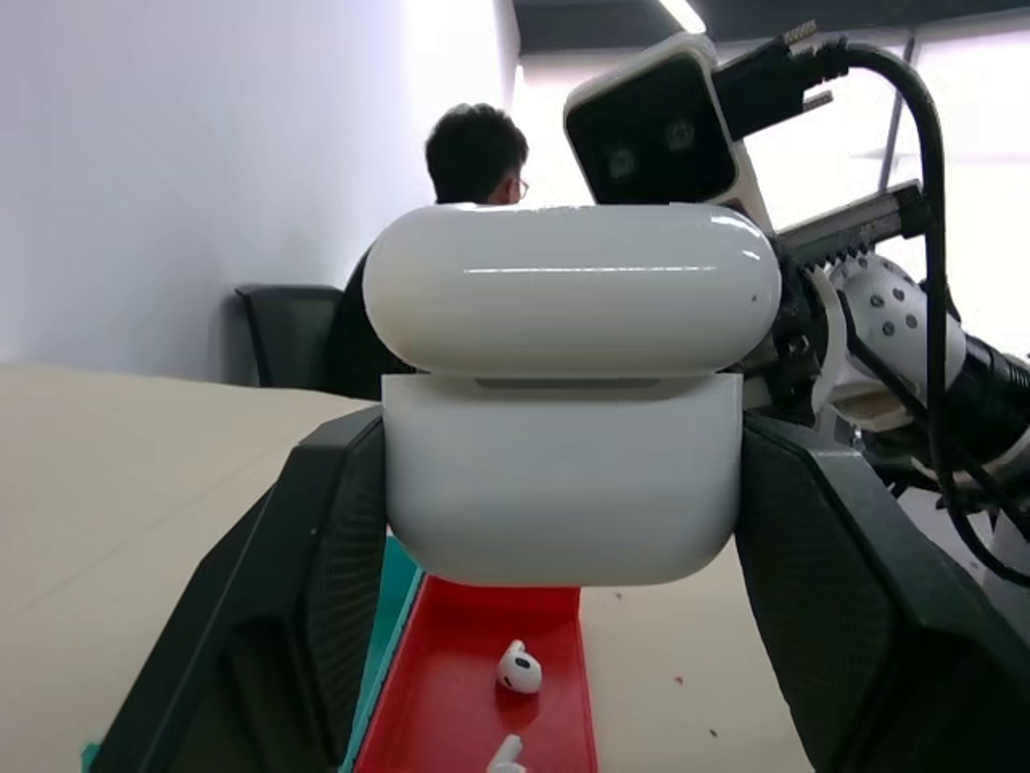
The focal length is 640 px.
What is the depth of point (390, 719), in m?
0.246
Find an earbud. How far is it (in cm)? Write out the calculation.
Position in the image: (520, 672)
Edges: (501, 658), (541, 678)
Apparent size = √((541 - 501)² + (678 - 658)²) = 45 px
Actual size ≈ 2.0 cm
Distance from the camera = focal length · actual size / apparent size = 640 · 2.0 / 45 = 28.4 cm
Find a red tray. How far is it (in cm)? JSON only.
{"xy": [470, 723], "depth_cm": 26.0}
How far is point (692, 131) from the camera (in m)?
0.176
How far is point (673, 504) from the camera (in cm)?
8.4
